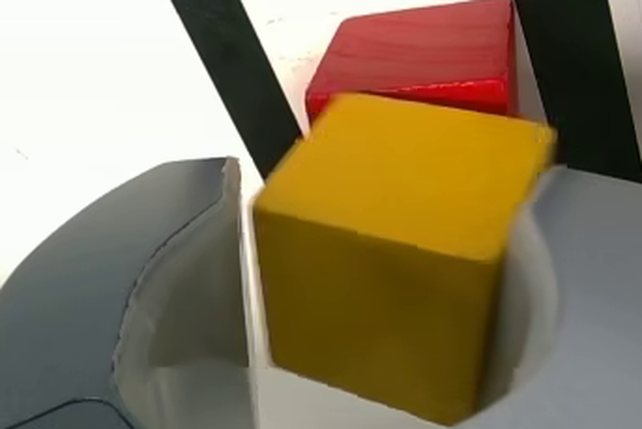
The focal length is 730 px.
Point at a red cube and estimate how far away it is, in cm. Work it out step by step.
Location: (448, 55)
Edge pixels: (321, 62), (514, 56)
Size in the image = √((514 - 321)² + (62 - 56)²) = 193 px
True size ≈ 3.9 cm
Distance = focal length · true size / size in the image = 730 · 3.9 / 193 = 14.8 cm
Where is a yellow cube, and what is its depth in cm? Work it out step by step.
Location: (384, 214)
Edge pixels: (256, 203), (498, 276)
Size in the image = √((498 - 256)² + (276 - 203)²) = 253 px
True size ≈ 3.6 cm
Distance = focal length · true size / size in the image = 730 · 3.6 / 253 = 10.4 cm
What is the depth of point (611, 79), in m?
0.17
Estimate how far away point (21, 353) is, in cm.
8.2
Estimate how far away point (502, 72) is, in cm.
13.8
